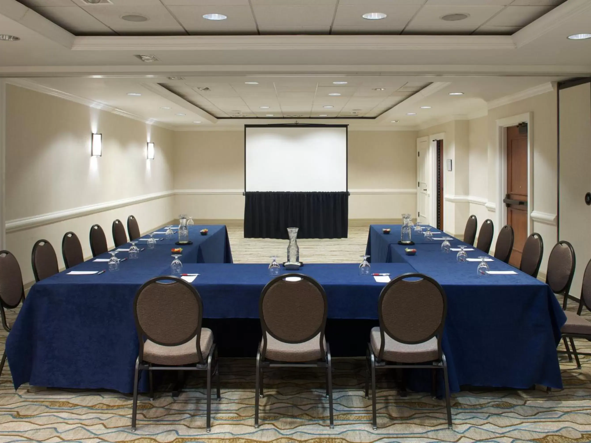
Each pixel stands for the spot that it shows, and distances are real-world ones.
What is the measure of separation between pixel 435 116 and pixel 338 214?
293 centimetres

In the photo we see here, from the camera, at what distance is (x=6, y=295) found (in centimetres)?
375

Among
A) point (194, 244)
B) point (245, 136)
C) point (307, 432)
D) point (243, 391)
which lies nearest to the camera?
point (307, 432)

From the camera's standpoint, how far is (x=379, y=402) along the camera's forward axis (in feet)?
11.2

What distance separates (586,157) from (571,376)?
2.92 metres

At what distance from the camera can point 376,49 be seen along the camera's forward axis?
15.8ft

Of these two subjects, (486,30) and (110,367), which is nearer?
(110,367)

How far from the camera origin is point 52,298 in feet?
11.6

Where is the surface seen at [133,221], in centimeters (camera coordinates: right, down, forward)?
(-215, 0, 698)

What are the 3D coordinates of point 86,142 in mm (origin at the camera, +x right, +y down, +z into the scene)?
(-3240, -1219, 8161)

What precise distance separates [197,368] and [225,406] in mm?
441

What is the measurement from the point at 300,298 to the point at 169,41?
2.93m

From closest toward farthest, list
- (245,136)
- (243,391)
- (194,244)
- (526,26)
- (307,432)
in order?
1. (307,432)
2. (243,391)
3. (526,26)
4. (194,244)
5. (245,136)

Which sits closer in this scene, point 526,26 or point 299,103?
point 526,26

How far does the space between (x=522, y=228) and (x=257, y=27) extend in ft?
17.4

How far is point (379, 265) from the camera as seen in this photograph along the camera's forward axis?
14.6 ft

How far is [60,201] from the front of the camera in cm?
733

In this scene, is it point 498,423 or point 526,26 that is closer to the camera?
point 498,423

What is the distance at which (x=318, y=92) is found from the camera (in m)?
8.14

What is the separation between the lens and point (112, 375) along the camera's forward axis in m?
3.50

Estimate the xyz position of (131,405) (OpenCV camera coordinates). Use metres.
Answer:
(-1.07, 1.19, 3.42)

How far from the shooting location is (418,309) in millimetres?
3033

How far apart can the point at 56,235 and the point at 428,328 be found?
5820mm
